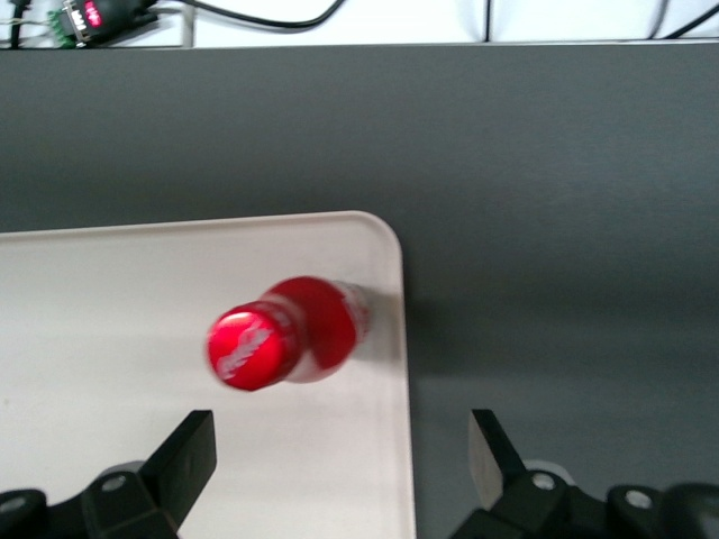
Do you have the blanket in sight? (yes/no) no
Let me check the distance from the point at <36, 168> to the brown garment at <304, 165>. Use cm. I don't see any brown garment in this image.
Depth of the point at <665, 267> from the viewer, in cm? 30.5 centimeters
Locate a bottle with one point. <288, 332>
